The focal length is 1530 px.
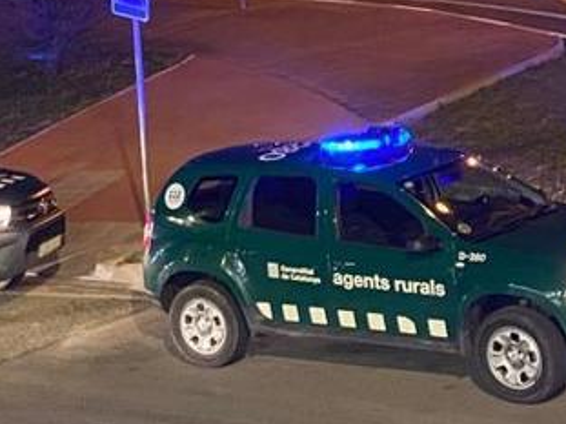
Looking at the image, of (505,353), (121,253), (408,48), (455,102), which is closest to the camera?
(505,353)

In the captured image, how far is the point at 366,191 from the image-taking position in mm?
10265

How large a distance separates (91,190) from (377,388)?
6522 millimetres

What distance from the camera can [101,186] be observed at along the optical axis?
15951 mm

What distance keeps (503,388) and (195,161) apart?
9.34 feet

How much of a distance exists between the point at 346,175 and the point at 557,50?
915 cm

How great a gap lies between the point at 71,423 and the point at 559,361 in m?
3.04

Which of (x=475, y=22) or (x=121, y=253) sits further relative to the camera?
(x=475, y=22)

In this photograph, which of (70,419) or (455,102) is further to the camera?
(455,102)

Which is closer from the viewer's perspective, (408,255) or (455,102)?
(408,255)

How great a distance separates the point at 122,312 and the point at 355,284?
276 cm

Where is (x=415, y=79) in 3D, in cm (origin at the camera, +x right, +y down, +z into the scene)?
(158, -159, 1836)

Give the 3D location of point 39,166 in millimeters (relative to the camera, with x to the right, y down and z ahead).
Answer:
(-2715, -504, 16907)

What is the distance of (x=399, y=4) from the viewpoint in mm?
23851

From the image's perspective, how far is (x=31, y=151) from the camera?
690 inches

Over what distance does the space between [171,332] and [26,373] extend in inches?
42.1

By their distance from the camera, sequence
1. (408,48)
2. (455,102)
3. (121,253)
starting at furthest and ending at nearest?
(408,48)
(455,102)
(121,253)

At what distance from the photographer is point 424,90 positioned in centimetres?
1776

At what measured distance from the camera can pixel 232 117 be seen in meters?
17.5

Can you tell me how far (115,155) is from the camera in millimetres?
16985

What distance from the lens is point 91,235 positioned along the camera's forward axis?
47.0 ft

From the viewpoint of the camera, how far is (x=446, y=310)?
9.79 m

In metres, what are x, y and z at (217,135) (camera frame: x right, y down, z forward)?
(-0.72, -0.85, 16.89)
